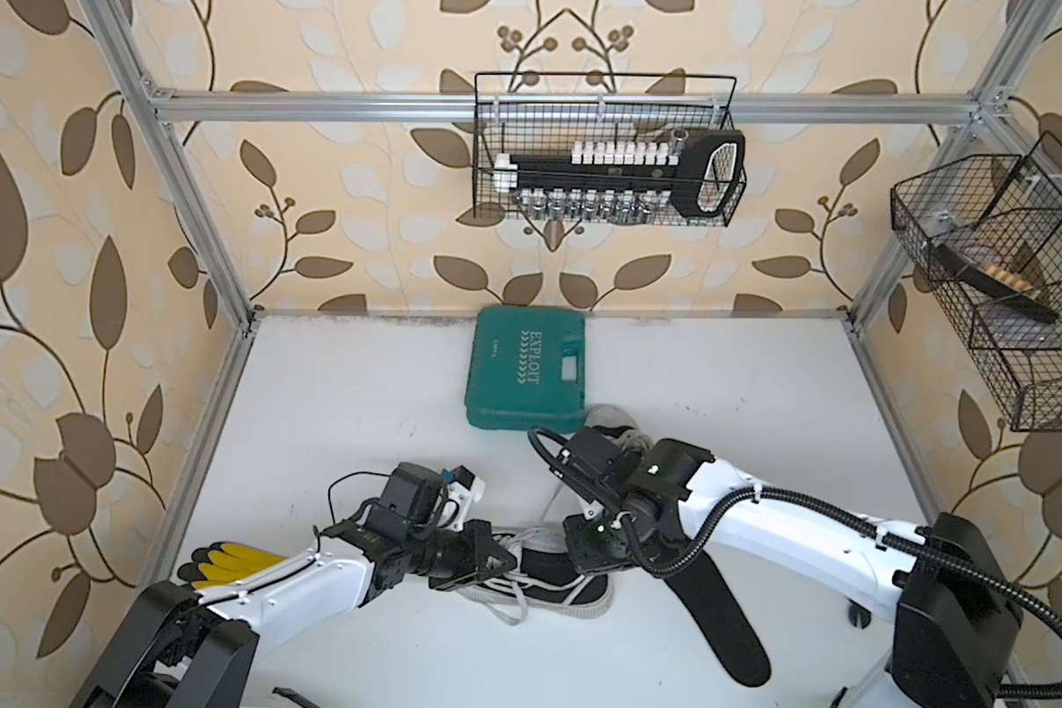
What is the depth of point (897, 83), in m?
0.922
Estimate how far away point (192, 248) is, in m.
1.107
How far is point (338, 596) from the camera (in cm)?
59.4
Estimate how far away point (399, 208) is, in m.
1.076
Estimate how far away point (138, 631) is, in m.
0.453
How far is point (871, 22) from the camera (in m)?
0.860
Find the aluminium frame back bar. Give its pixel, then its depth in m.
(175, 105), 0.929 m
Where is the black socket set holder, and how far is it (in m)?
(699, 172), 0.849 m
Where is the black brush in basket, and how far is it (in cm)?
(1027, 299), 76.6 cm
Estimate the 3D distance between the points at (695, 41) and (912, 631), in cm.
76.3
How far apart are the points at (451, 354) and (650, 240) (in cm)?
40.5
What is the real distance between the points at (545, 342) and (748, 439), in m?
0.377
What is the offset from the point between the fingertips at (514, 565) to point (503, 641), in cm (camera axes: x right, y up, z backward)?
-1.4, -10.6, -1.3
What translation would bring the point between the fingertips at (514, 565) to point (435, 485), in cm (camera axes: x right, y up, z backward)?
-8.8, 12.5, 12.3
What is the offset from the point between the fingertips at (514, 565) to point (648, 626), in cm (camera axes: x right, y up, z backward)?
17.9, -8.6, -1.4
